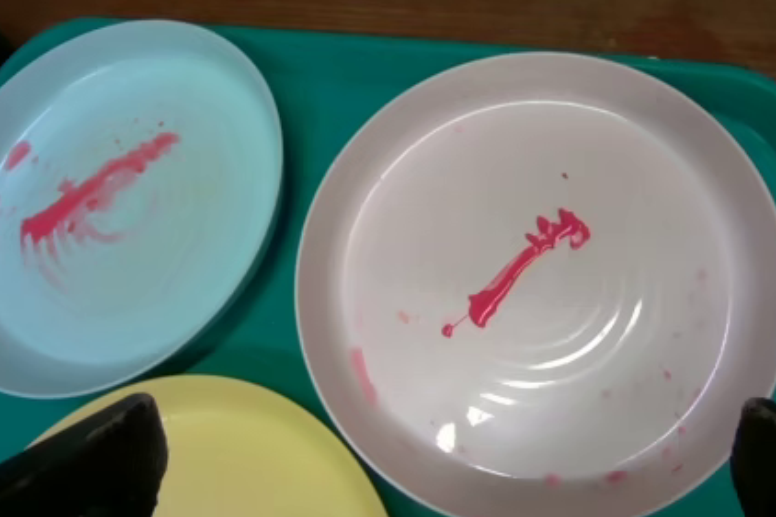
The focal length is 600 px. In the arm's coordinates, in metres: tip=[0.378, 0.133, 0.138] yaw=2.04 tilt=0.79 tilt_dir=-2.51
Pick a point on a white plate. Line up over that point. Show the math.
White plate: at (547, 418)
Going straight down, the gripper lands at: (505, 429)
Error right in the image: about 0.015 m
Error up in the image: about 0.003 m
Image right, in the arm's axes = (cos(yaw), sin(yaw)) = (cos(2.04), sin(2.04)) = (-0.452, 0.892)
Image up, in the arm's axes = (-sin(yaw), cos(yaw)) = (-0.892, -0.452)
Move = error right * image right + error up * image up = 0.015 * (-0.452, 0.892) + 0.003 * (-0.892, -0.452) = (-0.009, 0.012) m
New position = tip + move = (0.378, 0.133) + (-0.009, 0.012) = (0.369, 0.145) m
Length of the move = sqrt((-0.009)^2 + 0.012^2) = 0.015 m
Lined up before the move (within 0.02 m)? 0.015 < 0.02, so yes
